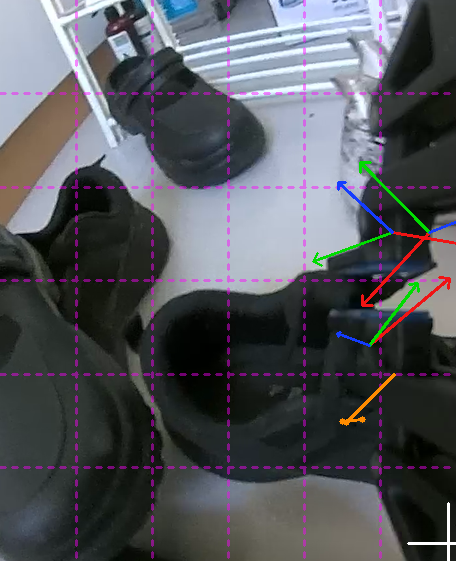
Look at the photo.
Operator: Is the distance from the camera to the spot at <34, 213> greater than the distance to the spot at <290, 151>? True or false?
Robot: True.
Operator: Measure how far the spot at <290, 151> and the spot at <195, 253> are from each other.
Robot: 16.3 centimetres.
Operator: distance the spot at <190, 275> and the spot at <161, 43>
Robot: 57.9 centimetres.
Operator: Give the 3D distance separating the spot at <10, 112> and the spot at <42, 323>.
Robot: 51.9 centimetres.
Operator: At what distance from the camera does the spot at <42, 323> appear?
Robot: 24.4 centimetres.
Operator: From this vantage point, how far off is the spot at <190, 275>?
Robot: 43.2 centimetres.
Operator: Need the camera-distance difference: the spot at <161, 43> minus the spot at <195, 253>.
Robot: 36.3 centimetres.
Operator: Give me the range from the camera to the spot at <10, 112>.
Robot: 63.1 centimetres.
